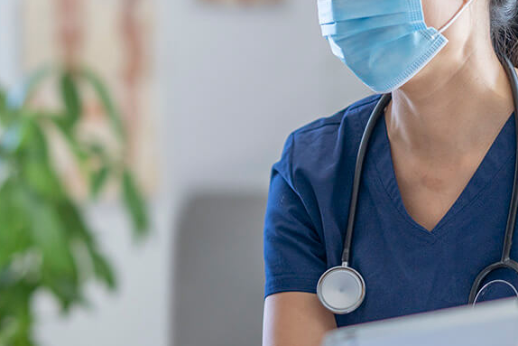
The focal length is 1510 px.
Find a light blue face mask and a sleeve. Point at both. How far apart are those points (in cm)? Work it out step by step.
Light blue face mask: pixel (382, 26), depth: about 132.6 cm
Sleeve: pixel (291, 233), depth: about 136.2 cm
Difference across the image: about 19.9 cm
Depth difference = 136.2 - 132.6 = 3.6 cm
Straight-line distance = sqrt(difference across the image^2 + depth difference^2) = sqrt(19.9^2 + 3.6^2) = 20.2 cm
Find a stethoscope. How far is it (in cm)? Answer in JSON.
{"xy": [352, 283], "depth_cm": 131.2}
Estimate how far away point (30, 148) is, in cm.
202.9
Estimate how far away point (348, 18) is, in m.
1.343
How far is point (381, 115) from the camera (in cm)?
140.3
